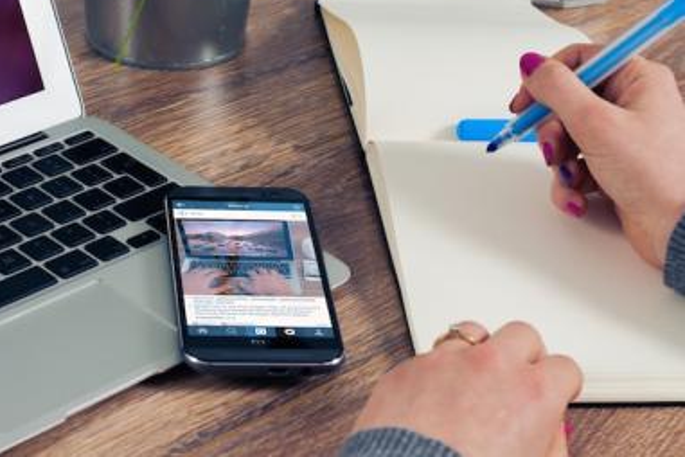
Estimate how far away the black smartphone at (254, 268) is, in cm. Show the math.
Opposite edges: (254, 186), (254, 373)
Physical size parallel to the image plane ≈ 8.6 cm
Size in pixels = 373 - 186 = 187 px
Focal length ≈ 1860 px
Distance from the camera = focal length × physical size / size in pixels = 1860 × 8.6 / 187 = 85.5 cm
